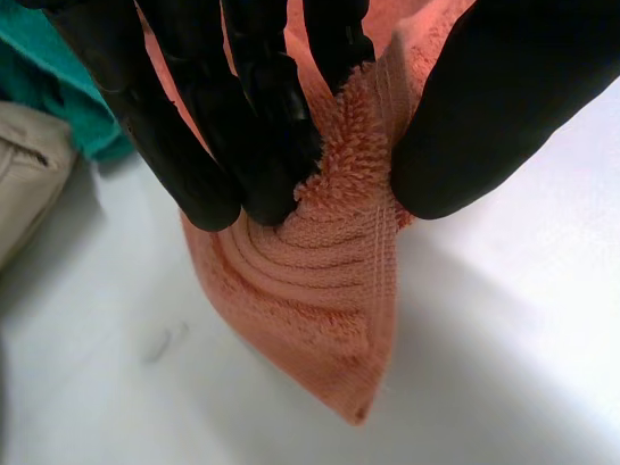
[request] Along the viewing direction, how far away is the spot at (329,424)? In centimeters, please. Number only.
[reply] 17.9
[request] How much distance separates the camera from the spot at (19,238)? In centimeters, please. Number only.
[reply] 22.8
[request] In this picture, how far from the camera is the spot at (236,423)? In centimeters, please. Number only.
[reply] 19.2
[request] Kindly provide the distance between the spot at (56,149) and the spot at (15,42). In centimeters, please. Number only.
[reply] 5.9
[request] Please identify which of the spot at (15,42) and the spot at (476,296) is nearest the camera.
[reply] spot at (476,296)
[request] Measure the straight-line distance from the spot at (116,430) to the spot at (19,238). In centimeters, please. Number only.
[reply] 10.8
